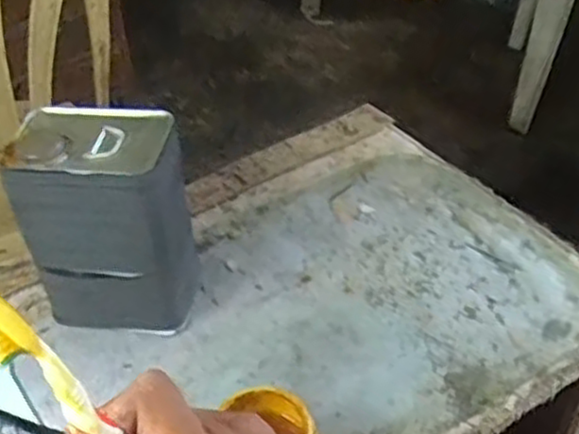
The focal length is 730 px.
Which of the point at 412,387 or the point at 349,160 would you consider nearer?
the point at 412,387

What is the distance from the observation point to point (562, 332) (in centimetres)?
81.2

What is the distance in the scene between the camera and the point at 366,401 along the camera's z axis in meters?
0.75

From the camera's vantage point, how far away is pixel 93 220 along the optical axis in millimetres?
713

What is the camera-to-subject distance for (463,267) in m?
0.88

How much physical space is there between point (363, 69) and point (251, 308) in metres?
1.35

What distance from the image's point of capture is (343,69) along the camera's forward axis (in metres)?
2.08

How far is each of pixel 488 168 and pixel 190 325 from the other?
130.0 cm

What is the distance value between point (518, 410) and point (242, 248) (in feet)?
1.24

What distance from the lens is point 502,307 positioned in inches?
33.12

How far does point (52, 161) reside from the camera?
2.297ft

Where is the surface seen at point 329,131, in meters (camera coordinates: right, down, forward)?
(0.059, -0.128, 1.102)

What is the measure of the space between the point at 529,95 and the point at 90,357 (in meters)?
1.46

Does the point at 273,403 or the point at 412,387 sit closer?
the point at 273,403

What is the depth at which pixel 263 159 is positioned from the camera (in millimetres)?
1054

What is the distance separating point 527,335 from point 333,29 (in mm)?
1556

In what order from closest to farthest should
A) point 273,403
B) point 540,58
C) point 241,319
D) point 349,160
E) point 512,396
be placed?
point 273,403 → point 512,396 → point 241,319 → point 349,160 → point 540,58

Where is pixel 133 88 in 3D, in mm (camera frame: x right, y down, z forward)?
(-409, -338, 1906)

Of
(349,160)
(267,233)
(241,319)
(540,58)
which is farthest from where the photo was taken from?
(540,58)

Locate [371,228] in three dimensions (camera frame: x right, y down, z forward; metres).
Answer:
(0.105, 0.015, 0.944)

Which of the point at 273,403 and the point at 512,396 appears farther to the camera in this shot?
the point at 512,396

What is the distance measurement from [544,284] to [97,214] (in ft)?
1.69

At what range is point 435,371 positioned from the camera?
778mm
